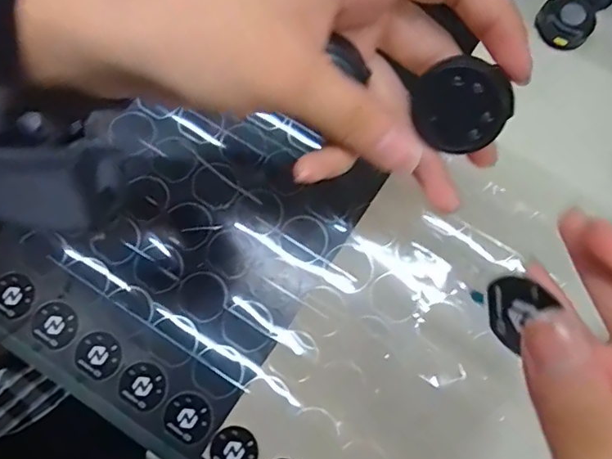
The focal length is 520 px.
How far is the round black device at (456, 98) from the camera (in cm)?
16.4
